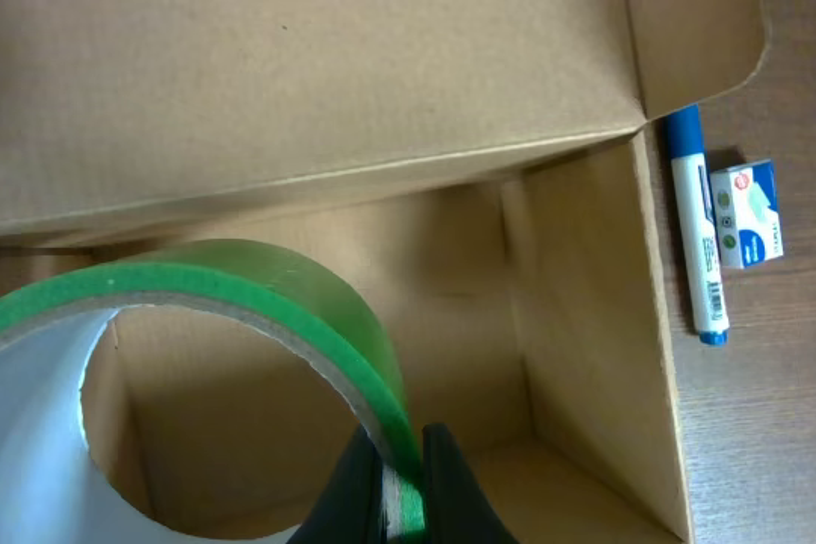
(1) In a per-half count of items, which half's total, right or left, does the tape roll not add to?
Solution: right
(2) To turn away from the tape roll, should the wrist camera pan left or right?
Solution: right
